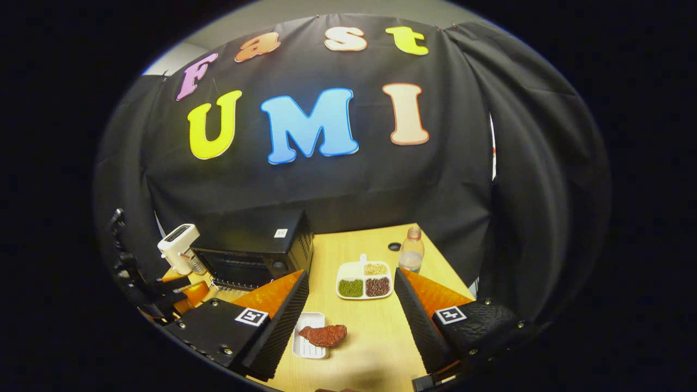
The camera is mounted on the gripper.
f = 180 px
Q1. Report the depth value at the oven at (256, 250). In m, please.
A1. 0.352 m.

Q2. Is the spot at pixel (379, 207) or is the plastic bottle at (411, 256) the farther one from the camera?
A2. I think the spot at pixel (379, 207).

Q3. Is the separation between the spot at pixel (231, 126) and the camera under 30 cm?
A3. no

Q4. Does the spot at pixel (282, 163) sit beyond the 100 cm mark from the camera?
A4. no

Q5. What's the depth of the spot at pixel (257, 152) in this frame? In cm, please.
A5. The camera is 55.1 cm from the spot at pixel (257, 152).

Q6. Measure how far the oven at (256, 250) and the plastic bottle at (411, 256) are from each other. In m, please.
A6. I get 0.358 m.

